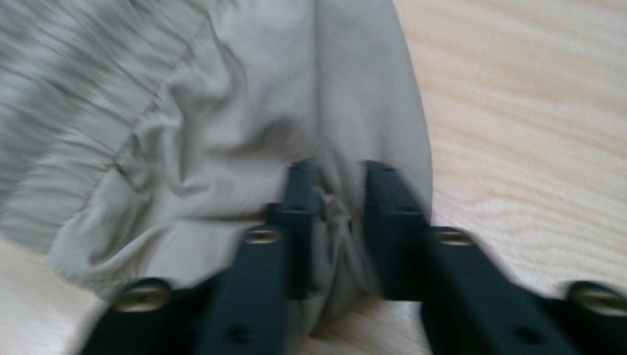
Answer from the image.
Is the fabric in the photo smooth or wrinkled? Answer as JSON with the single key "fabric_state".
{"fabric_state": "wrinkled"}

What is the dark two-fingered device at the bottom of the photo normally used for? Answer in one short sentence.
It is used for grasping and holding objects.

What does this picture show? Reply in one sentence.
A dark robotic gripper is at a piece of grey fabric with a gathered band, which lies on a light wood-grain surface.

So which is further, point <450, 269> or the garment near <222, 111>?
garment near <222, 111>

